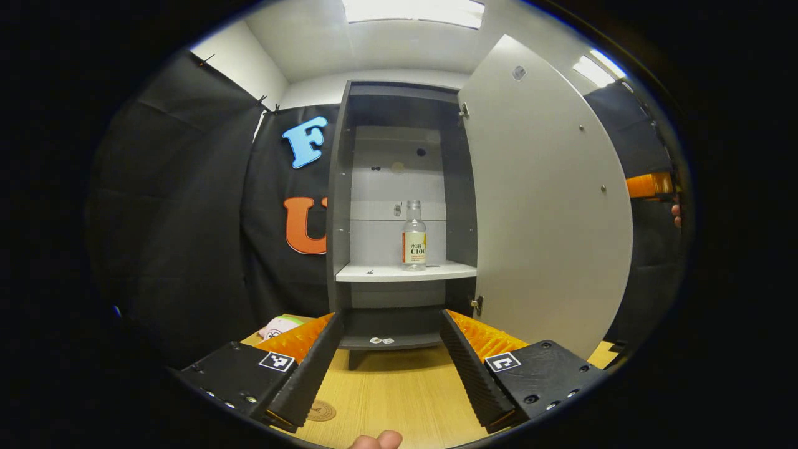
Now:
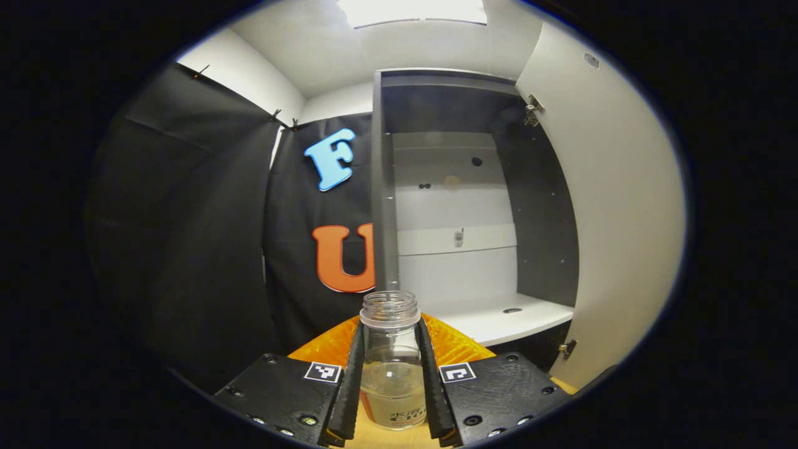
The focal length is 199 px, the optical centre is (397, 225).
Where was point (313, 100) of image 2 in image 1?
[296, 85]
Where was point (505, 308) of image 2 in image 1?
[427, 265]
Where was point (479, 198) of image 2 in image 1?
[417, 181]
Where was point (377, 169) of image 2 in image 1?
[335, 155]
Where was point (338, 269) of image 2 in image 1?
[303, 234]
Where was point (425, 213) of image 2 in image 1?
[373, 189]
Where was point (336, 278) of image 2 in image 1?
[301, 241]
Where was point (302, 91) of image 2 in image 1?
[287, 76]
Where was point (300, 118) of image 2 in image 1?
[281, 104]
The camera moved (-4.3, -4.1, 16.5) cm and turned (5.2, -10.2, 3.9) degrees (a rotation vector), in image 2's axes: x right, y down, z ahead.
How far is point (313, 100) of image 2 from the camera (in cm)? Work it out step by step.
Same point in image 1: (296, 85)
Lens distortion: too large to triangulate
Depth by eye ~ 144.0 cm
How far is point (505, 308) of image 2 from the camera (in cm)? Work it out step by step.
Same point in image 1: (427, 265)
Lens distortion: too large to triangulate
Depth by eye ~ 37.4 cm
